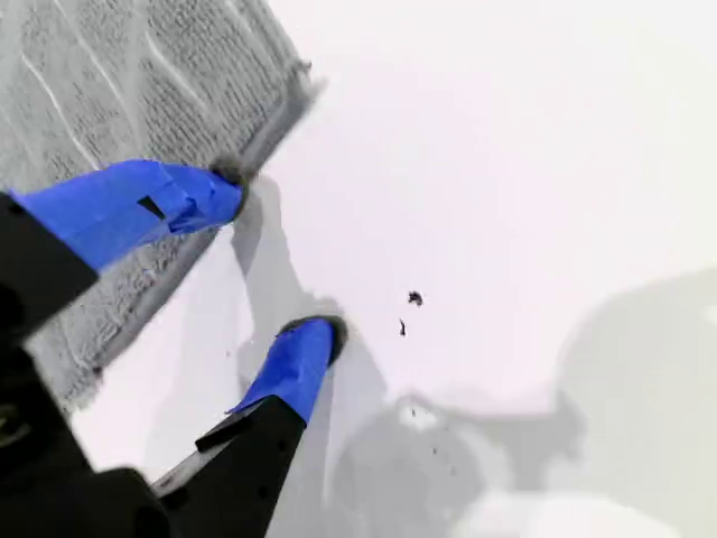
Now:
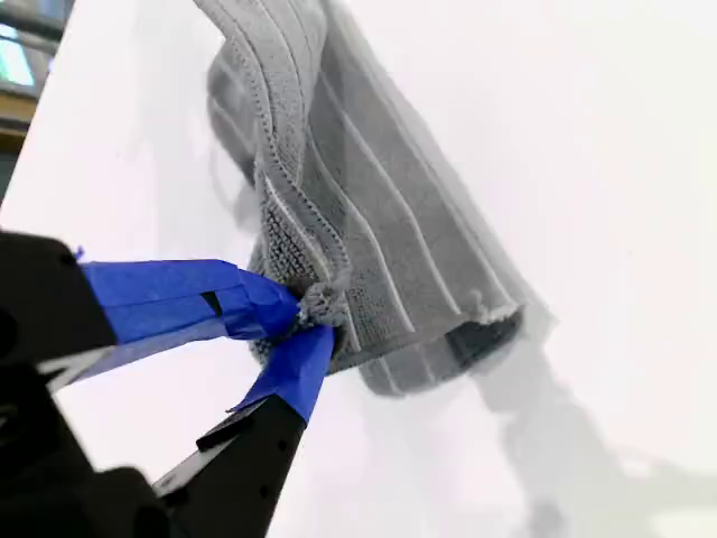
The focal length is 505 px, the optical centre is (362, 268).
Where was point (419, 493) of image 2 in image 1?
out of view
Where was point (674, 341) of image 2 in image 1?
hidden
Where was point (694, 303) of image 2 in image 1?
hidden
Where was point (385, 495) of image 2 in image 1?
out of view
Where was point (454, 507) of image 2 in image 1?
out of view
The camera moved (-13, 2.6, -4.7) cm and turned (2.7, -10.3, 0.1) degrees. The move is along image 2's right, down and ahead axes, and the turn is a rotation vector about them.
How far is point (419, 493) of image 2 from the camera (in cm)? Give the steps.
Same point in image 1: out of view, so can't triangulate
Depth ~ 26.5 cm
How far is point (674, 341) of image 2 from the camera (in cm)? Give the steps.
Same point in image 1: hidden, so can't triangulate
Depth ~ 20.3 cm
